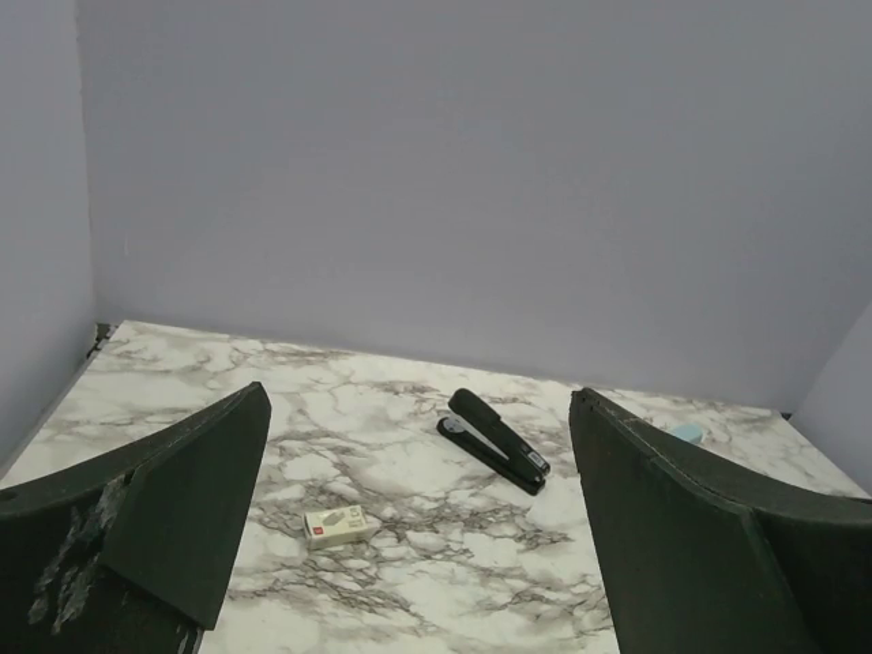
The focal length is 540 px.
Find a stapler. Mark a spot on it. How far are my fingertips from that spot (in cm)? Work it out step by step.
Where the fingertips would meet: at (416, 401), depth ≈ 14.9 cm
Stapler: at (497, 440), depth ≈ 63.4 cm
Ahead = object depth − fingertip depth = 63.4 − 14.9 = 48.5 cm
Right of the fingertips ≈ 7.6 cm
Down from the fingertips ≈ 10.8 cm
Straight-line distance = √(ahead² + right² + down²) = √(48.5² + 7.6² + 10.8²) = 50.3 cm
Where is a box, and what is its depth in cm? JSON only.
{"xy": [339, 525], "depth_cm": 50.6}
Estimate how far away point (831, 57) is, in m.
0.697
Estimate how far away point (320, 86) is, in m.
0.627
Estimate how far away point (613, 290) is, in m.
0.825
